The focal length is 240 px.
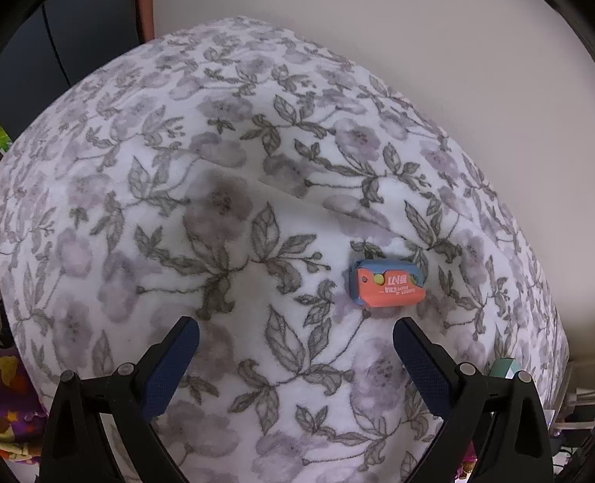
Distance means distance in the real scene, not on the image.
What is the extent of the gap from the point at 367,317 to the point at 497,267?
0.741ft

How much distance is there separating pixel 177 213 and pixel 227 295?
88 millimetres

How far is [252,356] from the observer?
0.554 feet

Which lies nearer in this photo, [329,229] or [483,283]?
[329,229]

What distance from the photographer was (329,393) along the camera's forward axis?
16.8cm

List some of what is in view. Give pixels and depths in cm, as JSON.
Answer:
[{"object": "floral blanket", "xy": [226, 225], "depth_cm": 20.1}]

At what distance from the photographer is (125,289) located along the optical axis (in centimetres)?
16.4

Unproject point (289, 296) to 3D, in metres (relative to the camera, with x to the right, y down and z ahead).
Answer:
(-0.007, 0.045, 0.191)

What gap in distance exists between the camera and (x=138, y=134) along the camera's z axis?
0.219 metres

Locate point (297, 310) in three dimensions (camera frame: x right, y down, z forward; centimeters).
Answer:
(0.0, 5.6, 18.8)

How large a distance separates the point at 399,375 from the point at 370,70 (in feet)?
1.576

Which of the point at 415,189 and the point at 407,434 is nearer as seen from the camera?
the point at 407,434

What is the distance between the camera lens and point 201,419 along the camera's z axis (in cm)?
14.1

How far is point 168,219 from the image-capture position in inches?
7.59

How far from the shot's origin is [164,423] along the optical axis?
0.431ft

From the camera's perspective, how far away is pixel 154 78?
26.1 cm

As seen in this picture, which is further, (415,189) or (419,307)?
(415,189)

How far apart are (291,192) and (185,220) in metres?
0.102
